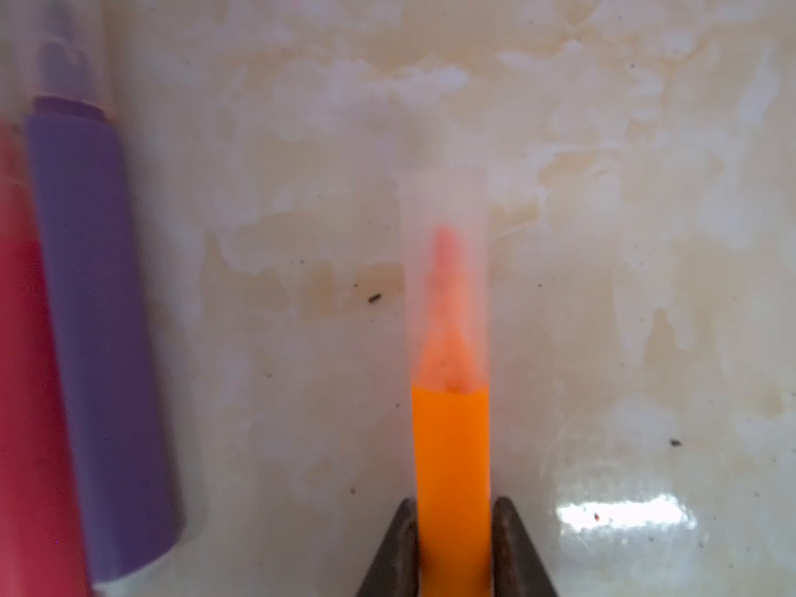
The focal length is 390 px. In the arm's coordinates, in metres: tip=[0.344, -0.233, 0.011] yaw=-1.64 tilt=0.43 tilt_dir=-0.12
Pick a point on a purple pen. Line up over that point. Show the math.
Purple pen: at (76, 155)
Spot straight below the gripper: (450, 523)
Gap right in the picture ≈ -0.080 m
Gap up in the picture ≈ 0.081 m
Picture right, in the arm's axes = (cos(yaw), sin(yaw)) = (cos(-1.64), sin(-1.64)) = (-0.069, -0.998)
Picture up, in the arm's axes = (-sin(yaw), cos(yaw)) = (0.998, -0.069)
Move = gap right * picture right + gap up * picture up = -0.080 * (-0.069, -0.998) + 0.081 * (0.998, -0.069) = (0.086, 0.074) m
Goal = tip + move = (0.344, -0.233) + (0.086, 0.074) = (0.430, -0.159) m
Length of the move = sqrt(0.086^2 + 0.074^2) = 0.113 m
Lined up already (within 0.02 m)? 0.113 >= 0.02, so no
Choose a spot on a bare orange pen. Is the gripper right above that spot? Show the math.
Bare orange pen: at (447, 483)
Spot straight below the gripper: (450, 523)
Gap right in the picture ≈ -0.001 m
Gap up in the picture ≈ 0.019 m
Picture right, in the arm's axes = (cos(yaw), sin(yaw)) = (cos(-1.64), sin(-1.64)) = (-0.069, -0.998)
Picture up, in the arm's axes = (-sin(yaw), cos(yaw)) = (0.998, -0.069)
Move = gap right * picture right + gap up * picture up = -0.001 * (-0.069, -0.998) + 0.019 * (0.998, -0.069) = (0.019, 0.000) m
Goal = tip + move = (0.344, -0.233) + (0.019, 0.000) = (0.363, -0.233) m
Length of the move = sqrt(0.019^2 + 0.000^2) = 0.019 m
Lined up (within 0.02 m)? 0.019 < 0.02, so yes
